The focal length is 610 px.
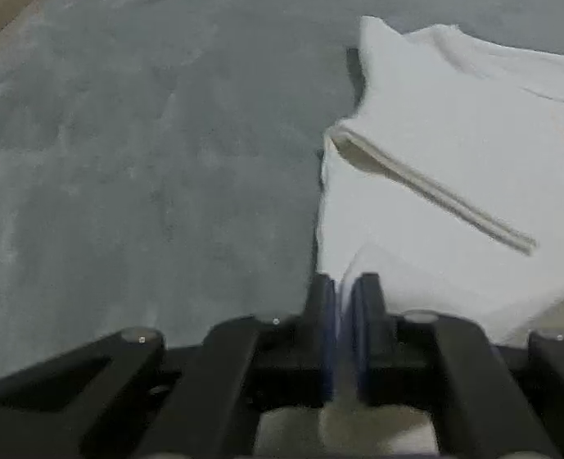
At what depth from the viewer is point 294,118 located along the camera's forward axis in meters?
0.360

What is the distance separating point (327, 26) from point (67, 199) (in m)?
0.265

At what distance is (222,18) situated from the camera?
1.472 ft

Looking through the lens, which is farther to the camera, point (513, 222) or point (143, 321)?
point (513, 222)

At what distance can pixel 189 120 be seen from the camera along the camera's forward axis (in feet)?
1.136

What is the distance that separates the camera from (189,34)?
0.424 metres

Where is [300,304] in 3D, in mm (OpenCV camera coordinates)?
(7, 32, 256)

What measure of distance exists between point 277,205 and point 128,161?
0.272 ft

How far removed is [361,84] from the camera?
1.300ft

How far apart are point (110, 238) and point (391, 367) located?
19.7 cm

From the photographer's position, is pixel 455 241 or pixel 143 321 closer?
pixel 143 321

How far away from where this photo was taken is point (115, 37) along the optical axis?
410 millimetres

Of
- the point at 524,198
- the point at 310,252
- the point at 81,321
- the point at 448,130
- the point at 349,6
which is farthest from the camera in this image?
the point at 349,6

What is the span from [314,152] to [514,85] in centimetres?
18.0

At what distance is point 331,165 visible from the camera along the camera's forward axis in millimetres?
323

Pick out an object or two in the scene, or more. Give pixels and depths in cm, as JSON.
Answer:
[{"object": "white long-sleeved shirt", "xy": [529, 148], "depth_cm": 35.7}, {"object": "grey bedspread", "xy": [136, 106], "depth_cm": 35.1}]

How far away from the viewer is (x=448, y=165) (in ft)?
1.080

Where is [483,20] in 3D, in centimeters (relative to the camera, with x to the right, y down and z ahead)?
(18.4, -19.0, 51.5)
